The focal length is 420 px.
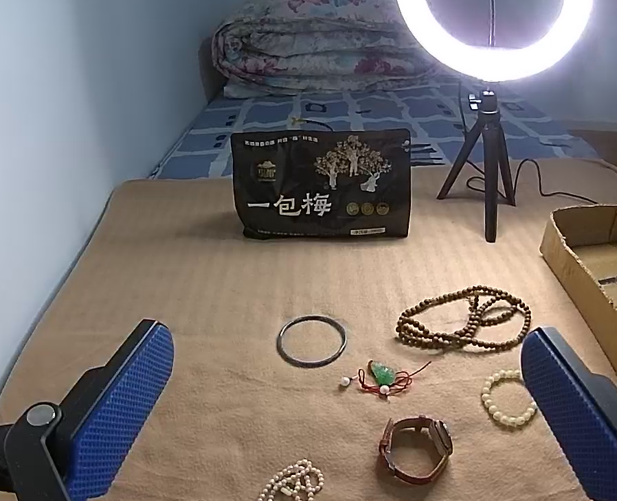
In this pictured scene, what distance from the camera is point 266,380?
0.39 metres

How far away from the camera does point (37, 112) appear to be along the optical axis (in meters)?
0.46

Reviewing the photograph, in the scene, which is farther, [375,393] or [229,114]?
[229,114]

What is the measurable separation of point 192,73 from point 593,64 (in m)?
1.79

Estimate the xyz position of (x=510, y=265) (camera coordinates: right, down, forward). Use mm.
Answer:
(256, 24, 496)

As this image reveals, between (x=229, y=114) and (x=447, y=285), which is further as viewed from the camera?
(x=229, y=114)

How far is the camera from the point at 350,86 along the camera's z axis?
122.9cm

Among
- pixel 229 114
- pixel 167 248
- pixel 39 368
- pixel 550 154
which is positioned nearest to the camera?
pixel 39 368

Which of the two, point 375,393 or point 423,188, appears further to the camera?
point 423,188

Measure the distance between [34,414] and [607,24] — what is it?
226.0 cm

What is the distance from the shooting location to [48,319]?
0.46 m

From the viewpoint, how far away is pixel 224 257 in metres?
0.56

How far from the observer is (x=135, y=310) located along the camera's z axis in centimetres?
47.4

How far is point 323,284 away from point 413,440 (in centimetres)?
22.6

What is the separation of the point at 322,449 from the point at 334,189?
334 mm

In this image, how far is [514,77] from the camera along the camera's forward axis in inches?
18.50

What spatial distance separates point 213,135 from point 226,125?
0.213 feet

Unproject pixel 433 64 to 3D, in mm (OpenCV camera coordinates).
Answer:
(390, -582, 1195)

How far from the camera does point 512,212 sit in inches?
23.59

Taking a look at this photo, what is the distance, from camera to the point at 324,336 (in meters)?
0.43

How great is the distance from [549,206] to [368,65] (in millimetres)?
804

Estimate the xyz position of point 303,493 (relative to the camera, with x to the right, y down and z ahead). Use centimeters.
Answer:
(-0.8, 19.3, 29.6)

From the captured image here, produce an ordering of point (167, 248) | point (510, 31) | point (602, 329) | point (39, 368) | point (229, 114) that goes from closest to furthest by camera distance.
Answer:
1. point (602, 329)
2. point (39, 368)
3. point (510, 31)
4. point (167, 248)
5. point (229, 114)
